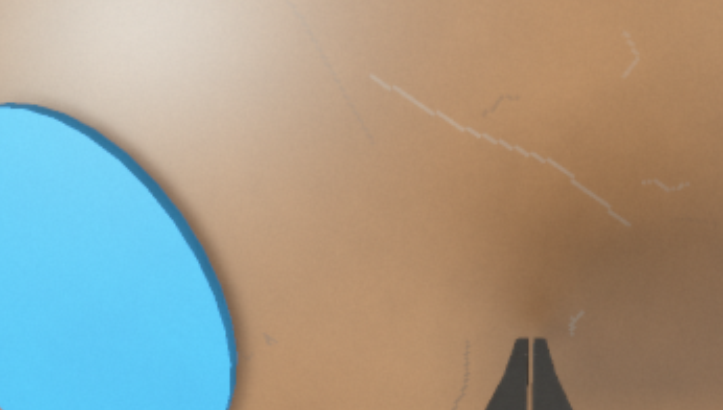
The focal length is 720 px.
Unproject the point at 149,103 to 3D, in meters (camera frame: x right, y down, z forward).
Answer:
(-0.045, -0.020, 0.145)

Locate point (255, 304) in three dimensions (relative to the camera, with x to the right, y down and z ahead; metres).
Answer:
(-0.024, 0.022, 0.157)

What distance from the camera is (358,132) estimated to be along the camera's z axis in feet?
0.443

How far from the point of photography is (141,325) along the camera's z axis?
0.536 ft

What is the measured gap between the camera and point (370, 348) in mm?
154

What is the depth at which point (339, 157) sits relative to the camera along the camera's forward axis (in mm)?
138

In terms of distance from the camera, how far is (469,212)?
13.5cm

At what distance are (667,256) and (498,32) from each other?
0.054m

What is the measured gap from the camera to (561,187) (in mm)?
129

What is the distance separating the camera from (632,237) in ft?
0.423

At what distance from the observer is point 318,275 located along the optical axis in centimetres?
14.9

